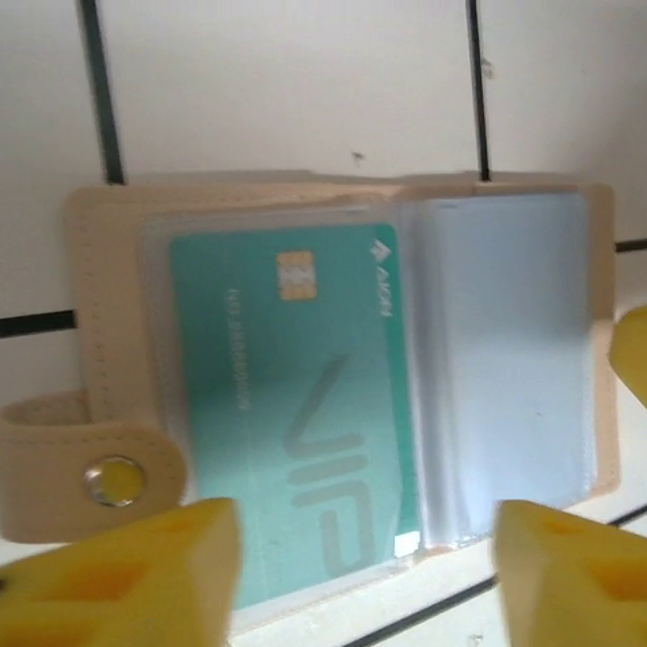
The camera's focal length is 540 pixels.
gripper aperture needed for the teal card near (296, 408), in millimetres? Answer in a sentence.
A gripper closing on the teal card near (296, 408) needs an opening of about 55mm.
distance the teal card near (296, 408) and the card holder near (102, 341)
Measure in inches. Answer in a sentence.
Measured point to point, the teal card near (296, 408) and the card holder near (102, 341) are 1.8in apart.
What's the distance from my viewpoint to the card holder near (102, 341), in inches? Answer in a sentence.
The distance from the camera to the card holder near (102, 341) is 4.4in.
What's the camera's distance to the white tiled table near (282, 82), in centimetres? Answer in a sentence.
The white tiled table near (282, 82) sits 12.7cm from the camera.
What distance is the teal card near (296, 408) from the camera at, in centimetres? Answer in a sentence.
The teal card near (296, 408) is at a depth of 12.7cm.
